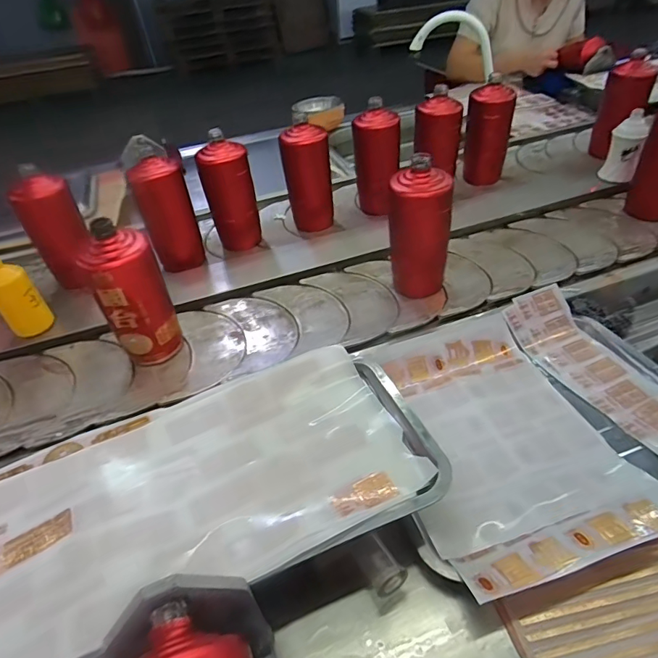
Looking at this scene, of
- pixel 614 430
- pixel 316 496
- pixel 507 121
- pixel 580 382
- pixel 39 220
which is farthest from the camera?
pixel 507 121

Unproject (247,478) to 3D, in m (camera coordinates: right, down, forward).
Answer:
(-0.079, 0.144, 0.440)

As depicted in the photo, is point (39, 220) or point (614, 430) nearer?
point (614, 430)

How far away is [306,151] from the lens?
753 millimetres

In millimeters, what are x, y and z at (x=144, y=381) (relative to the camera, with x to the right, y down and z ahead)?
(-240, 68, 594)

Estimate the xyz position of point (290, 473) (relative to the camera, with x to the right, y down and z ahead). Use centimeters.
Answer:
(-3.7, 13.9, 43.8)

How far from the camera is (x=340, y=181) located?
41.90 inches

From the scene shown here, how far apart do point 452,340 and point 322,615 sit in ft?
1.143

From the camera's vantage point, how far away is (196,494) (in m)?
0.429

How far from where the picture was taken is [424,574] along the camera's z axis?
408mm

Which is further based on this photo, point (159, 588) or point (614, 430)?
point (614, 430)

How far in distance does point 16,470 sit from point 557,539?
0.515 m

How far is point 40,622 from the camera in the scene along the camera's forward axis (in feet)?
1.137

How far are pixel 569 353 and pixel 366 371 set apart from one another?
0.273 meters

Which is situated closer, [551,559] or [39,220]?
[551,559]

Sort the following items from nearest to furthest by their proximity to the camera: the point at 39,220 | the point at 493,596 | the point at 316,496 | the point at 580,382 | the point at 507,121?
the point at 493,596 → the point at 316,496 → the point at 580,382 → the point at 39,220 → the point at 507,121

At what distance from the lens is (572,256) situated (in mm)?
733

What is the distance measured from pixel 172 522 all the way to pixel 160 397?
18.8 cm

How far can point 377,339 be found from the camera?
1.985 ft

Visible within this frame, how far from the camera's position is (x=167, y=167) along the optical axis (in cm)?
69.2

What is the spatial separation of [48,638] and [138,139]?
0.962 meters

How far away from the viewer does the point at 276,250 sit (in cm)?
76.5

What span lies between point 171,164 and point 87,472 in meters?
0.468
